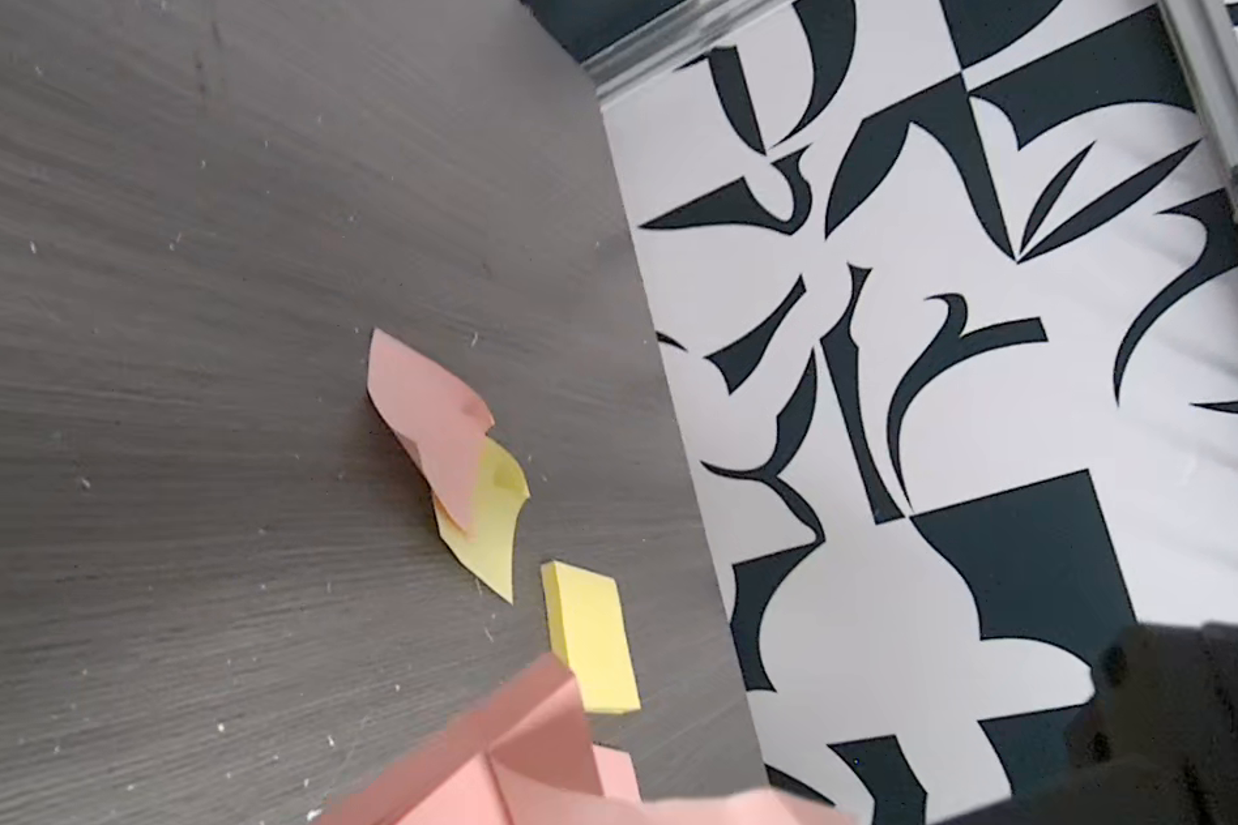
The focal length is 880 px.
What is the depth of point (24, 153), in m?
0.273
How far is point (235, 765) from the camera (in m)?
0.281
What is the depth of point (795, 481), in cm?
81.9
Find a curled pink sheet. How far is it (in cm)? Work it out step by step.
Pixel: (440, 420)
Edge pixels: (379, 329), (477, 477)
Size in pixels = √((477 − 379)² + (477 − 329)²) = 178 px
True size ≈ 8.1 cm
Depth = focal length × true size ÷ size in pixels = 880 × 8.1 ÷ 178 = 40.0 cm
